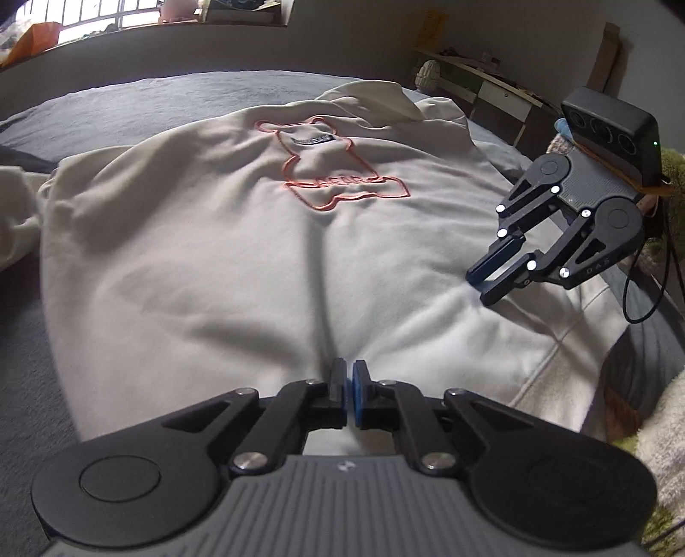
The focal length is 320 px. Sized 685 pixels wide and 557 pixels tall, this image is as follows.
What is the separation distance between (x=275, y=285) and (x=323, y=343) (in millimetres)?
48

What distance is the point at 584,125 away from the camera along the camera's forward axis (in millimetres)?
182

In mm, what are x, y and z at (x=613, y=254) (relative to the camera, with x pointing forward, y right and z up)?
(170, 197, 28)

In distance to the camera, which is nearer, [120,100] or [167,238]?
[167,238]

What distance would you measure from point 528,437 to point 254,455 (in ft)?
0.207

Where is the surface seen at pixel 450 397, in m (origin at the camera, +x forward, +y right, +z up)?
(0.094, 0.034, -0.033)

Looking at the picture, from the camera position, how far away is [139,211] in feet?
0.662

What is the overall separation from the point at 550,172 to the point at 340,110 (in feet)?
0.935

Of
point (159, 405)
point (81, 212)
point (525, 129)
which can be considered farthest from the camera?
point (525, 129)

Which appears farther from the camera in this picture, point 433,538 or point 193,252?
point 193,252

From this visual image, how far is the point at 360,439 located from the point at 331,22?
5.614 ft

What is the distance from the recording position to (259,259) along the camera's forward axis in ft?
0.661

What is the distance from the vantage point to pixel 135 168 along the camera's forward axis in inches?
8.30

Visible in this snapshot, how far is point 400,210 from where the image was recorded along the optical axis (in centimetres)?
28.8

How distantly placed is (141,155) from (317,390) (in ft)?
0.816

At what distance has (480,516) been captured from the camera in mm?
42

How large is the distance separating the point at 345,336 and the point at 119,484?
0.144m

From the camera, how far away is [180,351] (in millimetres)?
146

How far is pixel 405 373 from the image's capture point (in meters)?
0.171

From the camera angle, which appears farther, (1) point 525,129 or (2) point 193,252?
(1) point 525,129

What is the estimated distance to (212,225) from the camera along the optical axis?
21.3cm

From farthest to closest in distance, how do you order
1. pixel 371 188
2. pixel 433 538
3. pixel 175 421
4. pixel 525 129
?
1. pixel 525 129
2. pixel 371 188
3. pixel 175 421
4. pixel 433 538

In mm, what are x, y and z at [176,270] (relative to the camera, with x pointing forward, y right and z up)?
(178, -103, 14)
